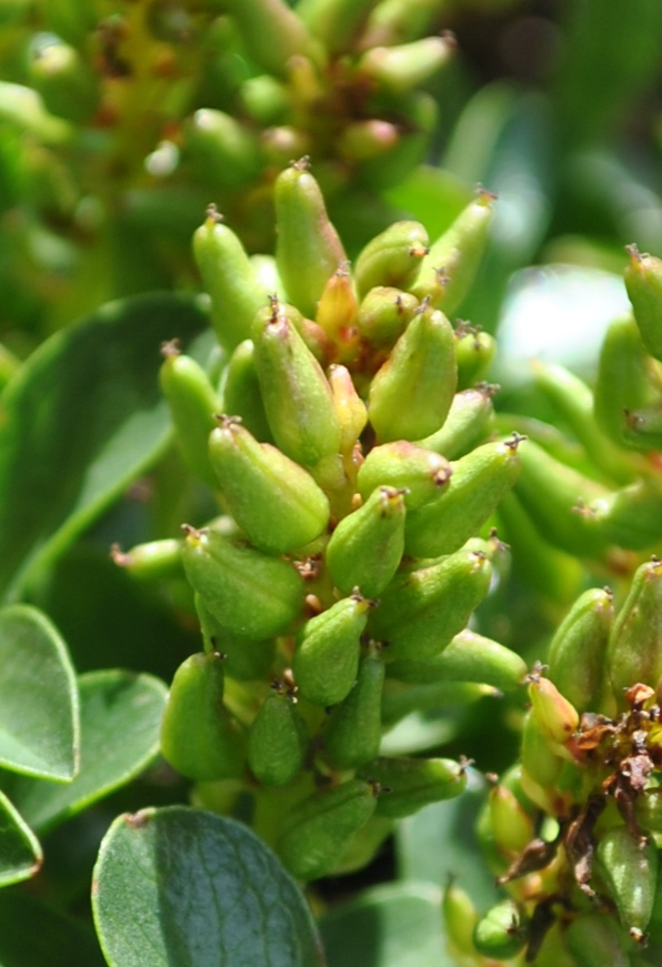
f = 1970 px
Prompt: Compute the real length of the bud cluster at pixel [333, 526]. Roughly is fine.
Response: Approximately 2 cm

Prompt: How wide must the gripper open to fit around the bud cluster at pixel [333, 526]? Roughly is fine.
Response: Approximately 1 cm

